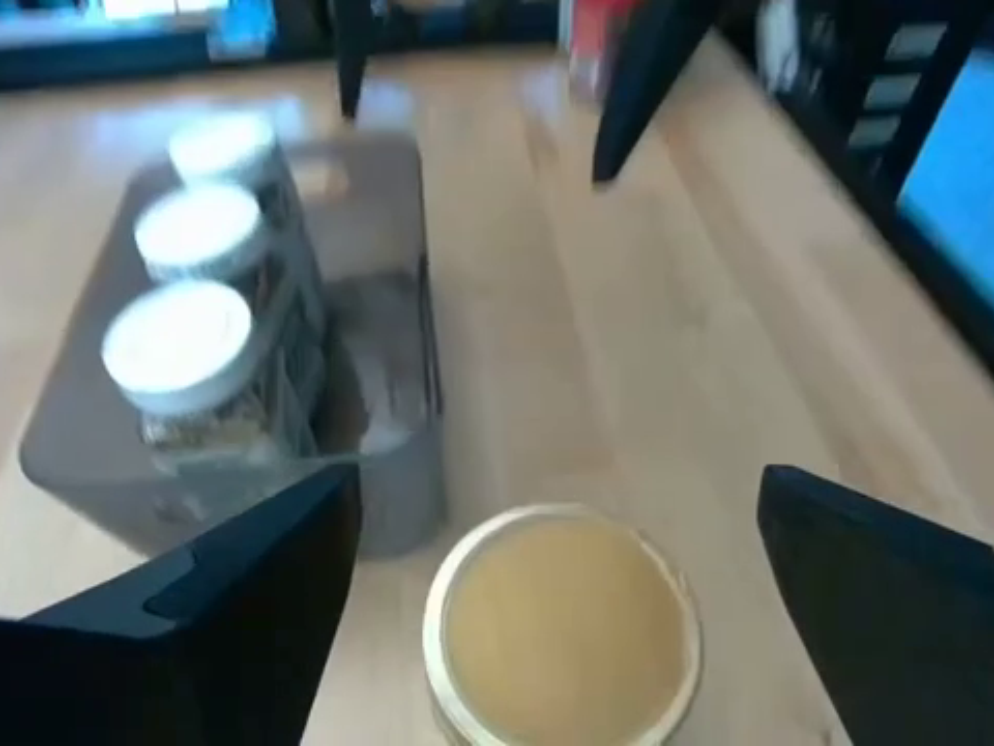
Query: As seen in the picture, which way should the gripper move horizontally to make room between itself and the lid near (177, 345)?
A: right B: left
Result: A
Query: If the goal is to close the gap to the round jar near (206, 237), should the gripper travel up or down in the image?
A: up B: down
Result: A
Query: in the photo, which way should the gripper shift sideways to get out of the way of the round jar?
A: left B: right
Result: B
